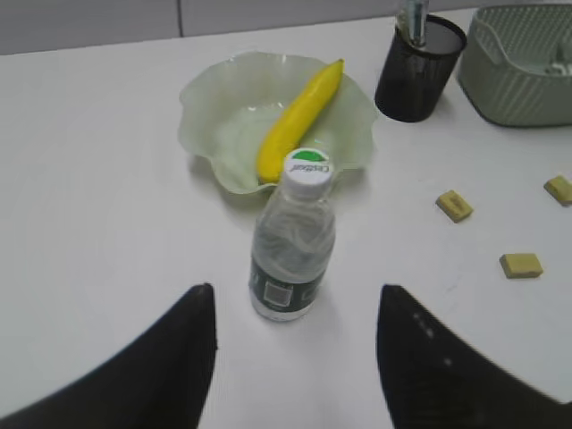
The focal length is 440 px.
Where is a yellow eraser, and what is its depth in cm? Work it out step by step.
Pixel: (519, 265)
Edge pixels: (503, 266), (540, 264)
Span in pixels = √((540 - 503)² + (266 - 264)²) = 37 px
Real span ≈ 3.5 cm
Depth = focal length · real span / span in pixels = 440 · 3.5 / 37 = 41.6 cm
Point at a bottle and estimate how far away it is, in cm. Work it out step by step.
Pixel: (295, 232)
Edge pixels: (255, 227), (333, 242)
Span in pixels = √((333 - 255)² + (242 - 227)²) = 79 px
Real span ≈ 5.5 cm
Depth = focal length · real span / span in pixels = 440 · 5.5 / 79 = 30.6 cm
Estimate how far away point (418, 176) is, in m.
0.495
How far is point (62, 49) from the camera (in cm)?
58.8
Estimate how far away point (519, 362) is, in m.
0.374
